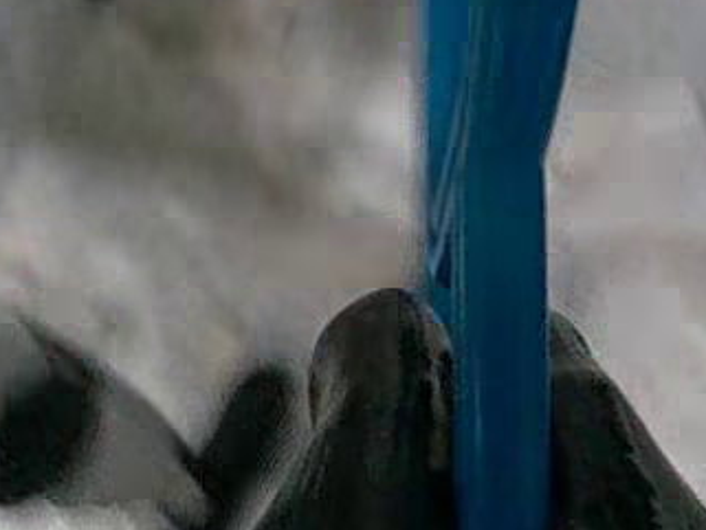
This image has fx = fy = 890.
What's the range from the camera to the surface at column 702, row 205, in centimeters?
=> 70.2
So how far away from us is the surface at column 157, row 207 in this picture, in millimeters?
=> 888
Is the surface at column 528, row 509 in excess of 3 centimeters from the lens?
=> yes
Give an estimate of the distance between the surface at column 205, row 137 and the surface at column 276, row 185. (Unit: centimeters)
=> 9.9
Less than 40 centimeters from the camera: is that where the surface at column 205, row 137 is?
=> no
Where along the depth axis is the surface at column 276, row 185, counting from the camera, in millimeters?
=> 849
